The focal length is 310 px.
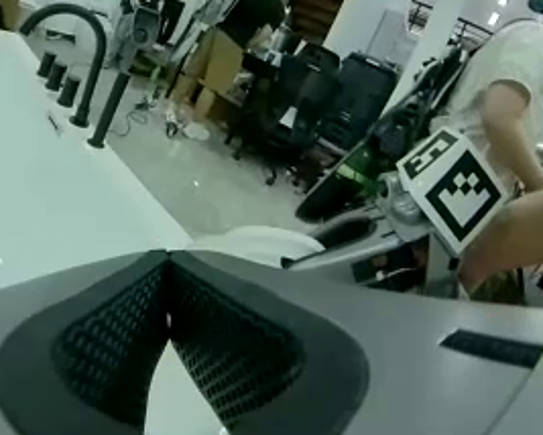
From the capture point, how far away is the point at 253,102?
2.792 meters

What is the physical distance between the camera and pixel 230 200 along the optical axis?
7.005 ft

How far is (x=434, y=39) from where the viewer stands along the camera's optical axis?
2.417 meters

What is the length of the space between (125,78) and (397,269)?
568mm

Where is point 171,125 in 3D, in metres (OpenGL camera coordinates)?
(-0.808, 0.748, -2.405)

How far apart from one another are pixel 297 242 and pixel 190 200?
1.656m

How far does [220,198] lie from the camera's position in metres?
2.073

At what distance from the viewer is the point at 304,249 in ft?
0.970

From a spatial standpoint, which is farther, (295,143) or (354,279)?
(295,143)

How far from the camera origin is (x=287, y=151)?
9.256 ft

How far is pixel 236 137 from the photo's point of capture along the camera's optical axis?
3.069m

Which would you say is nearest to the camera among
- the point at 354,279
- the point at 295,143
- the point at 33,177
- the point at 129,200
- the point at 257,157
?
the point at 354,279

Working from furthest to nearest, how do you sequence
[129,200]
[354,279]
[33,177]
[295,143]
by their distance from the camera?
[295,143]
[33,177]
[129,200]
[354,279]

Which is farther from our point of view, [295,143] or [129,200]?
[295,143]

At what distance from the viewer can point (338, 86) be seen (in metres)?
2.269

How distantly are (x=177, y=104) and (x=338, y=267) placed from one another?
2.718 meters

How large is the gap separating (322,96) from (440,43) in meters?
1.240

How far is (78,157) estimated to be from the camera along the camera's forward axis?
583 mm

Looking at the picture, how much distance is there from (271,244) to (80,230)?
504mm

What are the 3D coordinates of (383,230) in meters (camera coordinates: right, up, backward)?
(0.095, -0.014, -0.282)

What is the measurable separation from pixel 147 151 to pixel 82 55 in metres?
1.819

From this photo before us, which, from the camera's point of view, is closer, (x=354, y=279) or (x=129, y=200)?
(x=354, y=279)

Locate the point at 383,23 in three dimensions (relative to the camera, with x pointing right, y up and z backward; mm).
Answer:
(1766, 2559, -3927)
